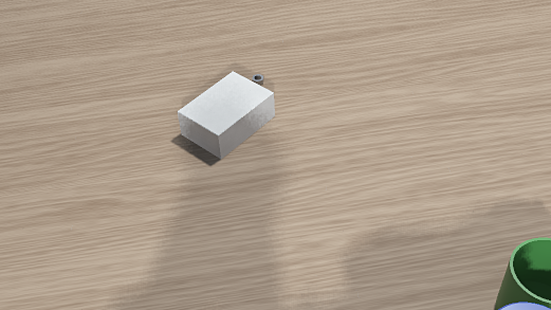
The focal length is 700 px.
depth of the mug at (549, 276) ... 76cm
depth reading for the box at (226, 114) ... 92cm
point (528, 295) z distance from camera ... 68cm
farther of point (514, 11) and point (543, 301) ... point (514, 11)
